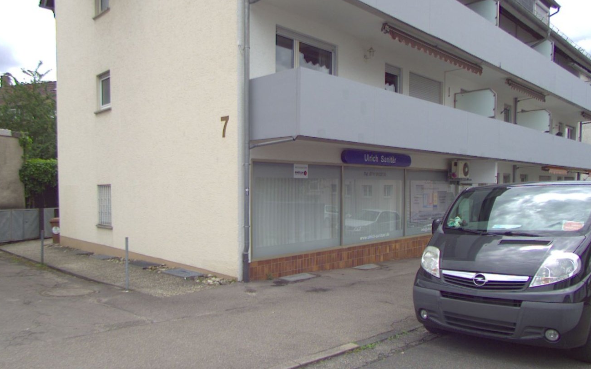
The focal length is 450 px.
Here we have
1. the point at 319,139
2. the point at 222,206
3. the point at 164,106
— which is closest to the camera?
the point at 319,139

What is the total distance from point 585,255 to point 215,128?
21.5ft

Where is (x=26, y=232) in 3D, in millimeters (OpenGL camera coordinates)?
(-10366, -1756, -16432)

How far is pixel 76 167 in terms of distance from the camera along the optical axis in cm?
1431

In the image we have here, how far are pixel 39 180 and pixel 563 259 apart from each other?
1795 centimetres

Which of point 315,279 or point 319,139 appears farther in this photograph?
point 315,279

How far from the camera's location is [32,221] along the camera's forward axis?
16.8 metres

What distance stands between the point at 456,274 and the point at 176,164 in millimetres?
6833

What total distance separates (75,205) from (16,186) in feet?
14.6

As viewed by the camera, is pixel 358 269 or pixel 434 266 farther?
pixel 358 269

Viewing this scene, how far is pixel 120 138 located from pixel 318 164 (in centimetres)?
559

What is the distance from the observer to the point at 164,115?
34.5 ft

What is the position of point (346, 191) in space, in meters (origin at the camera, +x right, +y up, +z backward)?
(1.27, -0.19, -11.66)

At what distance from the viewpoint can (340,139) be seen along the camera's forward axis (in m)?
8.93

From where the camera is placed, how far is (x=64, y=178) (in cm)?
1506

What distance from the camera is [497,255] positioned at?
5.01 m

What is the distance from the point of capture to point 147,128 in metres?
11.1

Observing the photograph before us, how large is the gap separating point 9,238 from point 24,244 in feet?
2.35

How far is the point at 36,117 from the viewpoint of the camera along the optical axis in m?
24.0

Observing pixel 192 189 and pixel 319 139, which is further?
pixel 192 189

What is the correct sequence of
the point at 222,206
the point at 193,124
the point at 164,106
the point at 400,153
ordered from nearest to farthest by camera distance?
1. the point at 222,206
2. the point at 193,124
3. the point at 164,106
4. the point at 400,153

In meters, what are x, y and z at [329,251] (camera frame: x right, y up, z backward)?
(0.79, -1.53, -10.73)

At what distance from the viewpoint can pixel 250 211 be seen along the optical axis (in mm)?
8917
